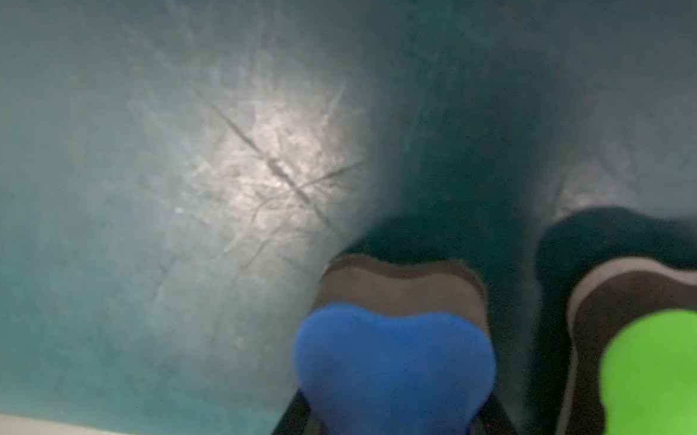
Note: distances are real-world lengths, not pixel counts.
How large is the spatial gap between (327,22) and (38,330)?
0.361 feet

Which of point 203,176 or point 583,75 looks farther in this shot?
point 203,176

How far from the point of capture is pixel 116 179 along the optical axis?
0.092 m

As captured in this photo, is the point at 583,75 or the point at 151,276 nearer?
the point at 583,75

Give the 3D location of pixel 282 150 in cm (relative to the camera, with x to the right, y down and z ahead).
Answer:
(-1.3, -1.3, 8.3)

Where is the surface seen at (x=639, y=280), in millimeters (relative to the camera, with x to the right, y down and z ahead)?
(55, 11, 73)

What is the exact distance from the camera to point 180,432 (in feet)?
0.408

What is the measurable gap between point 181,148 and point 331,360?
51 millimetres

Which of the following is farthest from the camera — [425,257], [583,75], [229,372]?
[229,372]

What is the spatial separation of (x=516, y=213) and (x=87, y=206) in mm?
96

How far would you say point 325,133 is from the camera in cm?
7.9

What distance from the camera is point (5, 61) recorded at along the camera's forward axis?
8.5cm

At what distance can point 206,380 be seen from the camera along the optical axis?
0.114 meters

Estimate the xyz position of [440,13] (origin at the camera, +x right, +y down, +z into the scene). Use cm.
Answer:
(1.6, -3.4, 6.7)

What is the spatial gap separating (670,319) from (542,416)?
1.82 inches

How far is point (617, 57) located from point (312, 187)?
62mm

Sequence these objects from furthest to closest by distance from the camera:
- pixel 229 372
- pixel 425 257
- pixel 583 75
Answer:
pixel 229 372, pixel 425 257, pixel 583 75

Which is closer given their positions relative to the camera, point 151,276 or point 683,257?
point 683,257

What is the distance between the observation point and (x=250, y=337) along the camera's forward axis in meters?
0.105

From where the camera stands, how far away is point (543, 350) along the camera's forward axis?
92 millimetres

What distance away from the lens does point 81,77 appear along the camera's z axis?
8.4cm

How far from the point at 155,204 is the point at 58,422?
8.2cm

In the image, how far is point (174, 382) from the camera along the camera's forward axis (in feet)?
0.380
